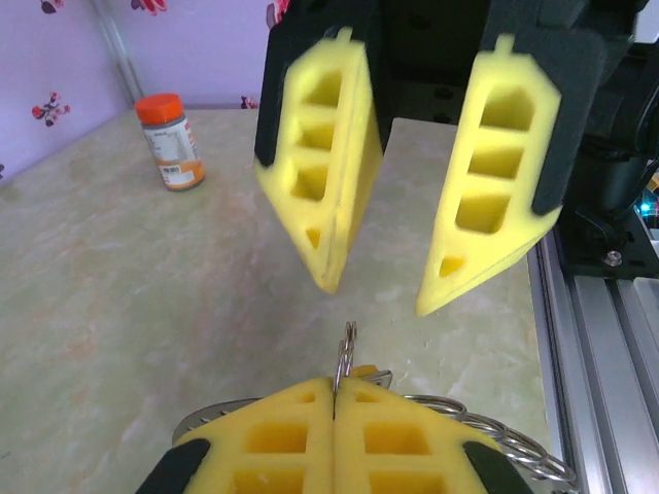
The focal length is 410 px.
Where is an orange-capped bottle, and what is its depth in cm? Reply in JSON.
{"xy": [166, 126], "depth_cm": 46.3}
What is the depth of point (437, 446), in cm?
6.3
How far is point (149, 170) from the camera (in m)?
0.576
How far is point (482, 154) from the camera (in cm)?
9.5
